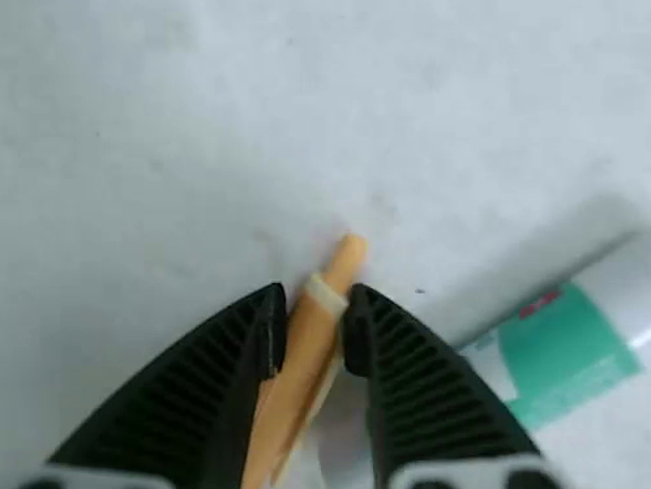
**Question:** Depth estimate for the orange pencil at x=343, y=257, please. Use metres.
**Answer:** 0.145 m

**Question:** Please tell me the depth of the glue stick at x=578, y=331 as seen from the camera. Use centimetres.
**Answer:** 12.7 cm

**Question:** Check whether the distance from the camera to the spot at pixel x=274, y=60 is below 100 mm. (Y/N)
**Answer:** N

